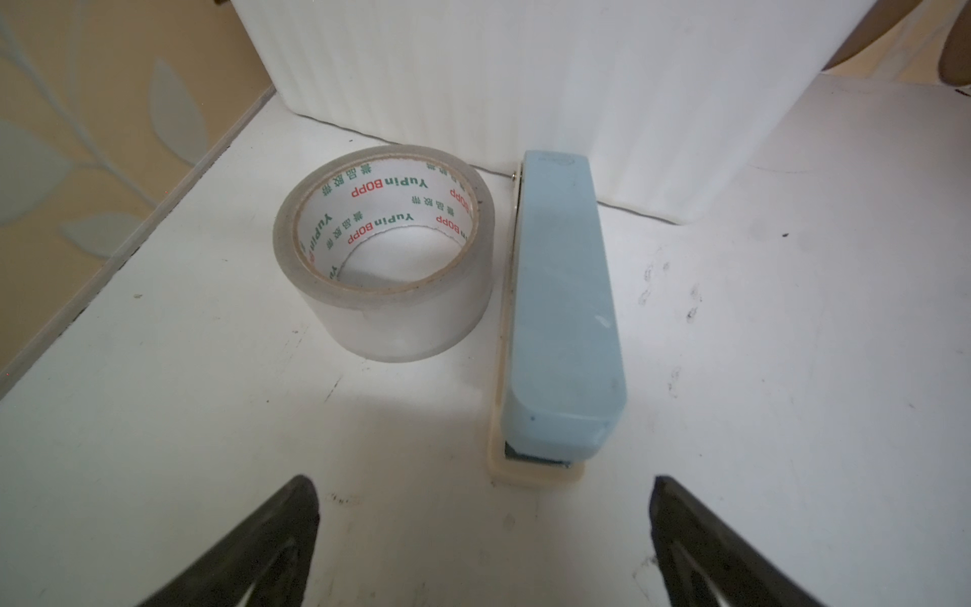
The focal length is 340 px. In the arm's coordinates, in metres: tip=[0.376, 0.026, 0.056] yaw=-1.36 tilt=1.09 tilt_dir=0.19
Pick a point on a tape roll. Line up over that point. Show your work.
Tape roll: pixel (386, 188)
Going straight down, the gripper lands at: (480, 513)
Gap right in the picture ≈ -0.051 m
Gap up in the picture ≈ 0.138 m
Picture right, in the arm's axes = (cos(yaw), sin(yaw)) = (cos(-1.36), sin(-1.36)) = (0.209, -0.978)
Picture up, in the arm's axes = (-sin(yaw), cos(yaw)) = (0.978, 0.209)
Move = gap right · picture right + gap up · picture up = -0.051 · (0.209, -0.978) + 0.138 · (0.978, 0.209) = (0.124, 0.079) m
Goal = tip + move = (0.376, 0.026) + (0.124, 0.079) = (0.500, 0.105) m
Distance to move = √(0.124² + 0.079²) = 0.147 m
Already lined up (within 0.02 m)? 0.147 ≥ 0.02, so no
